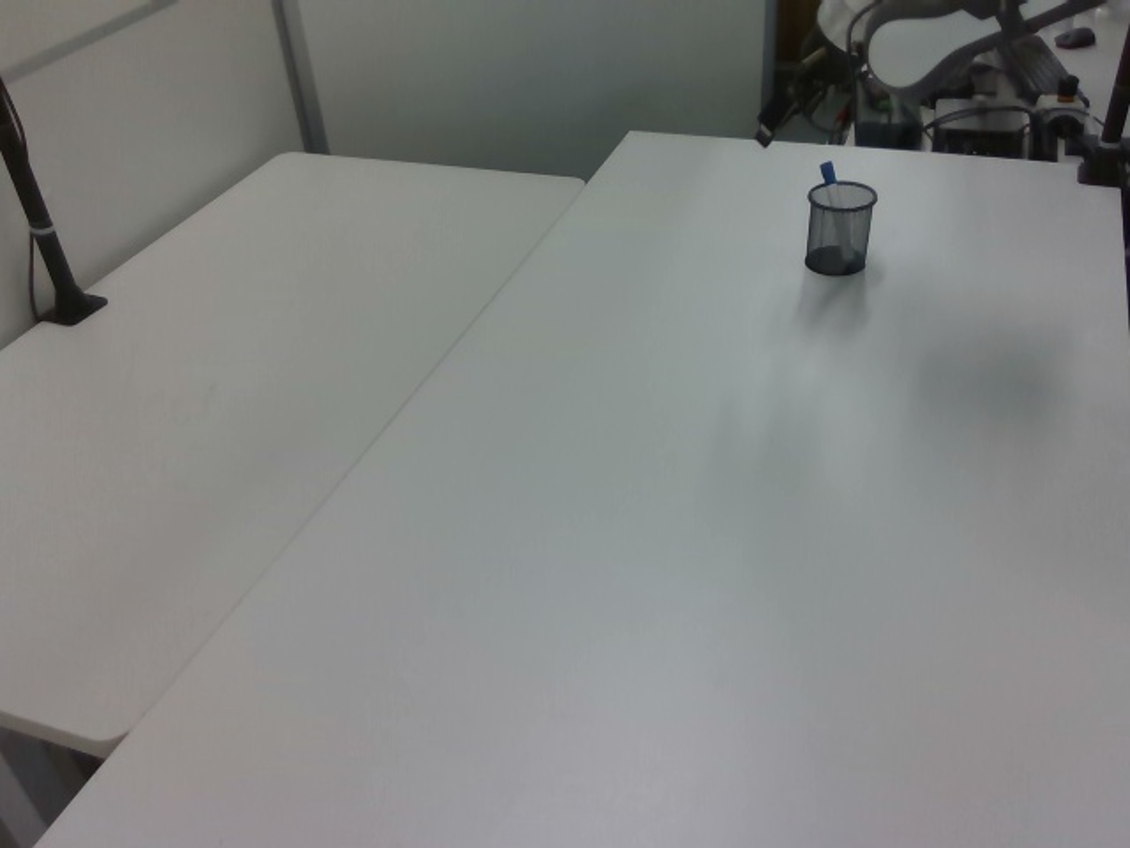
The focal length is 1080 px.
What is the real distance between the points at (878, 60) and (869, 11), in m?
0.11
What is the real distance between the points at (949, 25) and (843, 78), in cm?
23.1
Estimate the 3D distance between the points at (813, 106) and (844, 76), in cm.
13.2
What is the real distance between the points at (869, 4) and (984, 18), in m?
0.18
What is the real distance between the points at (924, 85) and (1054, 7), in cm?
14.1
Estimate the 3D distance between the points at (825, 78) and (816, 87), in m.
0.04
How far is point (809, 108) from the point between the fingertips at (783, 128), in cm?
4.6
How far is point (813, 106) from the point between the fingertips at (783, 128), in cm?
4.8
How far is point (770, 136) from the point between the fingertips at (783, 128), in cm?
5.3
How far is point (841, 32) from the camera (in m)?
1.19
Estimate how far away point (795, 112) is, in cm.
129.9
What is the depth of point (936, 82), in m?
1.07
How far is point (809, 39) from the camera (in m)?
1.24
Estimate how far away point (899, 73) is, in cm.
107.1
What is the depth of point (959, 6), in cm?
101.1
